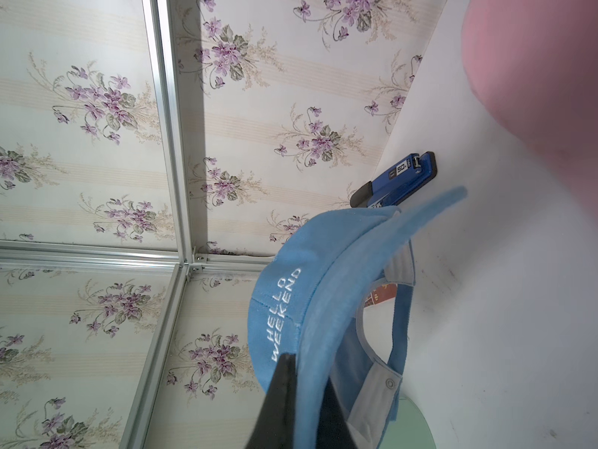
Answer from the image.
Relative to the camera, the point at (489, 68) sits at a depth of 15.2 cm.
Relative to the camera, the point at (364, 198) sits at a depth of 41.6 cm.
Relative to the camera, the point at (439, 117) sits at a depth of 33.5 cm.
Relative to the camera, the point at (275, 196) sits at a depth of 57.4 cm.
